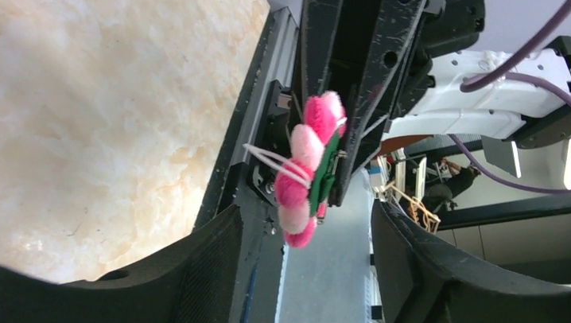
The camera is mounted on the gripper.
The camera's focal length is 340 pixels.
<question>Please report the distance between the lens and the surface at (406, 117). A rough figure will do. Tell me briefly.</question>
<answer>Its depth is about 39 cm.</answer>
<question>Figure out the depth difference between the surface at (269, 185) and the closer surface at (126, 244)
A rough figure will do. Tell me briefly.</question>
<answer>Approximately 17 cm.</answer>
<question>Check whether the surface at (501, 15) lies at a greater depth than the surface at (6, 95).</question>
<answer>Yes.</answer>
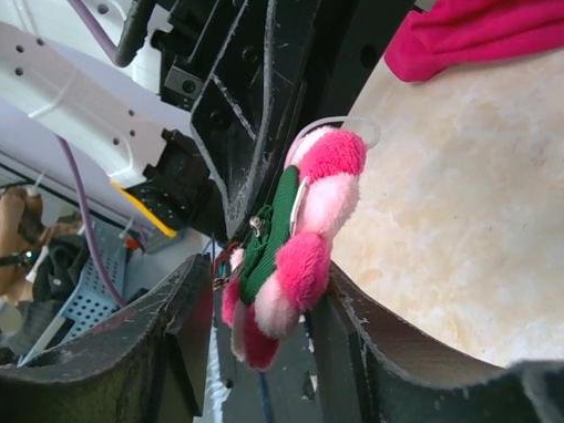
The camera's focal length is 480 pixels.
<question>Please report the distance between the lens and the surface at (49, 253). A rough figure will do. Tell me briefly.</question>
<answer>Its depth is about 82 cm.</answer>
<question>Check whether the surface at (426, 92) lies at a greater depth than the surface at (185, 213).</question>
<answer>No.</answer>
